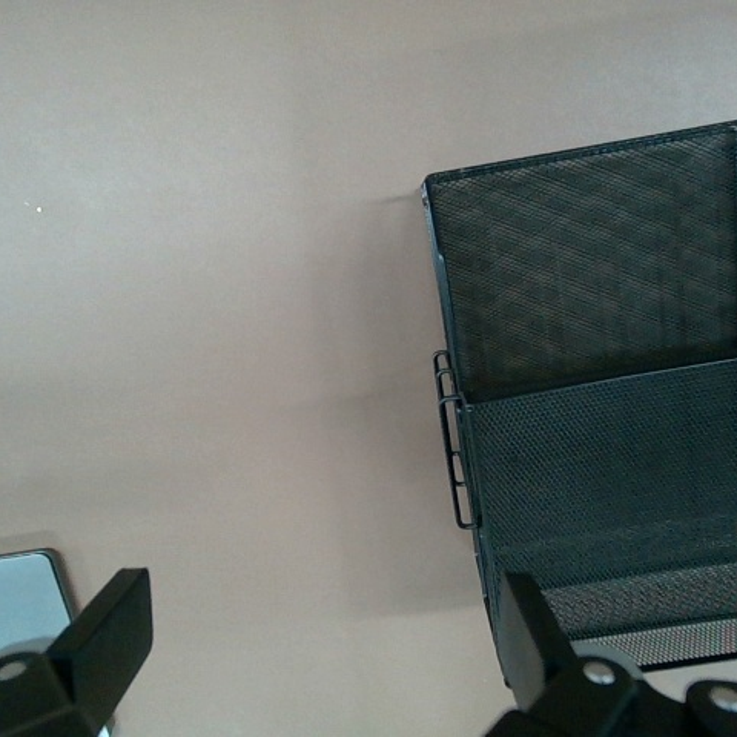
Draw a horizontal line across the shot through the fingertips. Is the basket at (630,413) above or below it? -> Above
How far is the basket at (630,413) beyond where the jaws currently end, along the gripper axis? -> 33 cm
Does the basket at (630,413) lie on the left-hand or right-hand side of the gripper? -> Right
